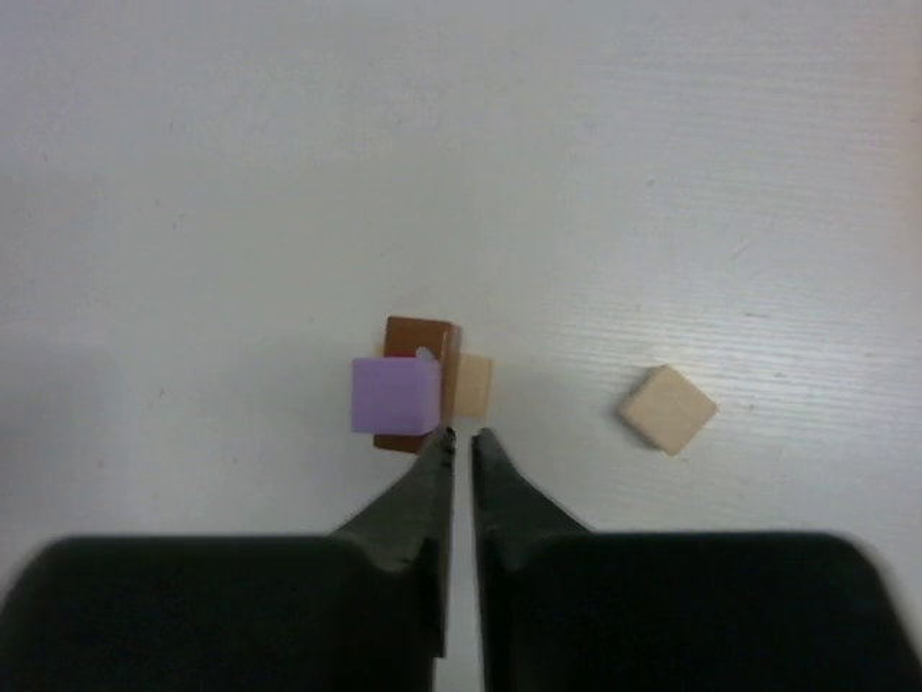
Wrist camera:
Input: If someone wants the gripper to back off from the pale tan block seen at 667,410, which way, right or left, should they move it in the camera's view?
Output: left
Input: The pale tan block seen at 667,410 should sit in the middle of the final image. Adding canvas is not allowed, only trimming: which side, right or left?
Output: left
